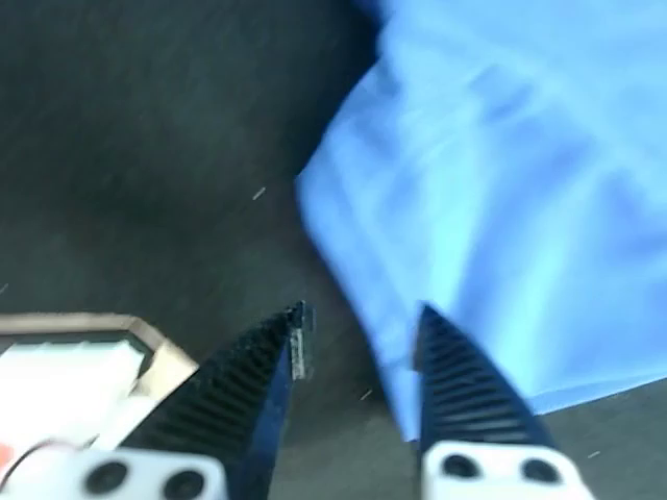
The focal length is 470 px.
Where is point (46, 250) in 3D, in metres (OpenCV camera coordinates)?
(-0.100, 0.000, 0.157)

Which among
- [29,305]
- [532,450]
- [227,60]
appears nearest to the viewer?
[532,450]

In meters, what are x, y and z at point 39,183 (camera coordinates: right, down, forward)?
(-0.095, -0.021, 0.146)

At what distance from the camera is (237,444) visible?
0.270 feet

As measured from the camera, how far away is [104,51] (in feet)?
0.42

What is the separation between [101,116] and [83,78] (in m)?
0.01

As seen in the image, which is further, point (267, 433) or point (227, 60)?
point (227, 60)

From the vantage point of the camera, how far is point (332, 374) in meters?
0.18

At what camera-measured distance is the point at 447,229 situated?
147 millimetres

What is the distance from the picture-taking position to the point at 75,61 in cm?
12.9

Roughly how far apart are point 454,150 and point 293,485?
0.16 m

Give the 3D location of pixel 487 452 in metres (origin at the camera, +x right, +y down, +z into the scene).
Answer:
(0.023, 0.033, 0.077)

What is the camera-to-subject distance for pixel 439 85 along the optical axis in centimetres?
12.7

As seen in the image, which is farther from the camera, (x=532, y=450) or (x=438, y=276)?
(x=438, y=276)

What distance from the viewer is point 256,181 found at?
14.3 cm

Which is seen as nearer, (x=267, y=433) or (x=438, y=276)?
(x=267, y=433)

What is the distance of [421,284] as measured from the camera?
0.15m

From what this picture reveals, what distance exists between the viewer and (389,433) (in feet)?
0.62

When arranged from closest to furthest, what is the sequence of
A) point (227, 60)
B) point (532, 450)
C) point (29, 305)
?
point (532, 450) → point (227, 60) → point (29, 305)

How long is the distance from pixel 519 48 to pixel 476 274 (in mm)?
68

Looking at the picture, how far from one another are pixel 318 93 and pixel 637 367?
0.481 feet

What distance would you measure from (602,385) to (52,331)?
0.20 meters
